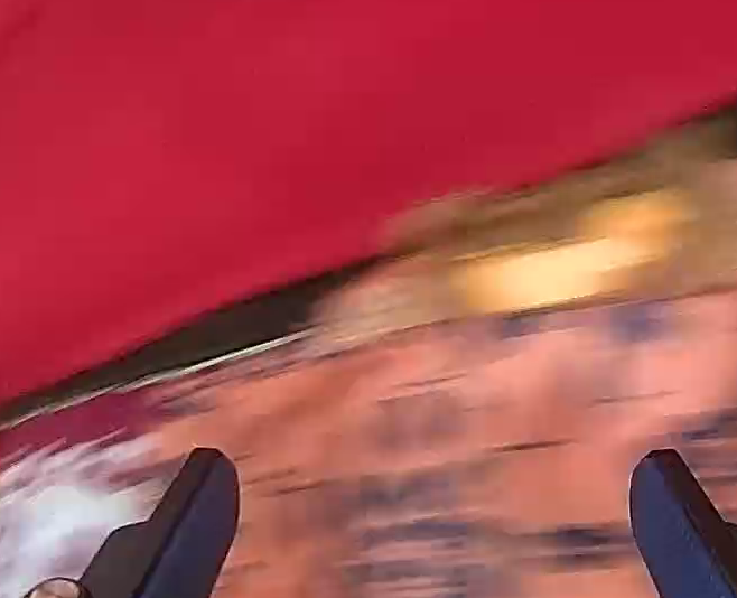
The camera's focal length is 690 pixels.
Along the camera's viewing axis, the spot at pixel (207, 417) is 41.4cm out.
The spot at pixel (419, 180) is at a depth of 36.3cm.
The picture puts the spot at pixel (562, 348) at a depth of 25.8cm.
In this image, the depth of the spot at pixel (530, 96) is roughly 31.0cm.
